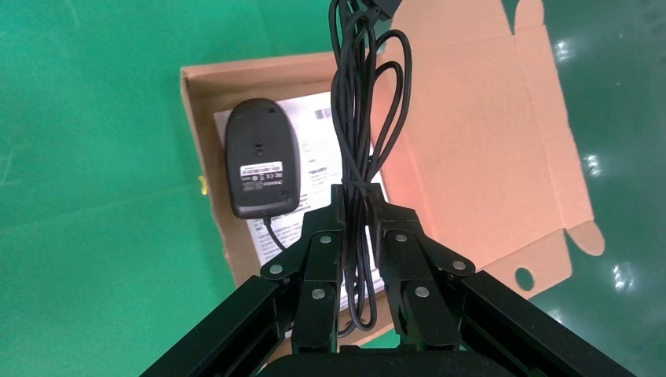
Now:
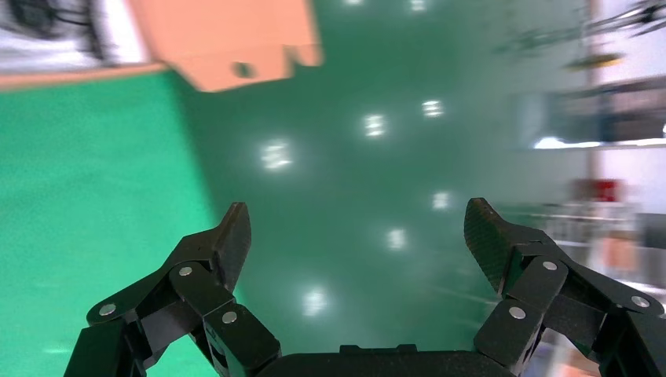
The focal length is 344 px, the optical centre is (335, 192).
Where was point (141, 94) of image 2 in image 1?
hidden
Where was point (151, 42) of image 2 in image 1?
hidden
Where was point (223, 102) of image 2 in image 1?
hidden
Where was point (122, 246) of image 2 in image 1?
out of view
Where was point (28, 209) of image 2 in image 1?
out of view
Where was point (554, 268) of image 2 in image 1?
on the gripper
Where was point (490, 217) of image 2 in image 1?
on the gripper
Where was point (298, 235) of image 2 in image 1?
out of view
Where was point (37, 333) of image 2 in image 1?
out of view
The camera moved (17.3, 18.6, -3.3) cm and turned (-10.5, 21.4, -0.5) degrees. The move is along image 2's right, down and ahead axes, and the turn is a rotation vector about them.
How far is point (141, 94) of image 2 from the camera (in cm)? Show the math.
Same point in image 1: hidden, so can't triangulate
Estimated depth ≈ 41.7 cm
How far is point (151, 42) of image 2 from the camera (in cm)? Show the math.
Same point in image 1: hidden, so can't triangulate
Estimated depth ≈ 40.4 cm
